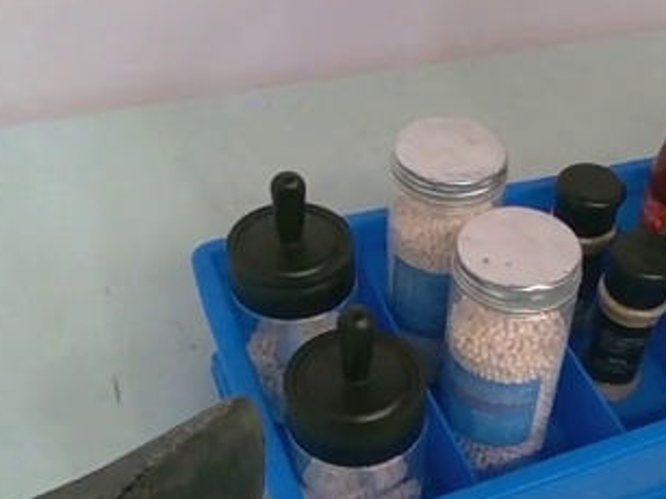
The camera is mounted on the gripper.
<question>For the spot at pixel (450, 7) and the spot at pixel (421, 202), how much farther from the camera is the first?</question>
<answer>The front-to-back separation from the spot at pixel (421, 202) back to the spot at pixel (450, 7) is 33.6 centimeters.</answer>
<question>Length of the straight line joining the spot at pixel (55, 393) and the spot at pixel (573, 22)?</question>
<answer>The spot at pixel (55, 393) and the spot at pixel (573, 22) are 55.5 centimeters apart.</answer>
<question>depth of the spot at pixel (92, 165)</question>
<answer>Relative to the camera, the spot at pixel (92, 165) sits at a depth of 70.0 centimeters.</answer>
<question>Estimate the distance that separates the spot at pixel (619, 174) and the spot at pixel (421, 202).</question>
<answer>Going straight from the spot at pixel (619, 174) to the spot at pixel (421, 202) covers 17.3 centimeters.</answer>
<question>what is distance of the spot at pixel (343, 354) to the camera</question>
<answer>Along the camera's viewing axis, the spot at pixel (343, 354) is 40.1 centimeters out.</answer>
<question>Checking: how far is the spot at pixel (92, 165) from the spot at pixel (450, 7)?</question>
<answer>The real-world distance between the spot at pixel (92, 165) and the spot at pixel (450, 7) is approximately 31.4 centimeters.</answer>
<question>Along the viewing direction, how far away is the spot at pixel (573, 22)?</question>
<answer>Looking through the camera, the spot at pixel (573, 22) is about 84.7 centimeters away.</answer>
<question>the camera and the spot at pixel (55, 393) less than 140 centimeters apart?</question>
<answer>Yes</answer>
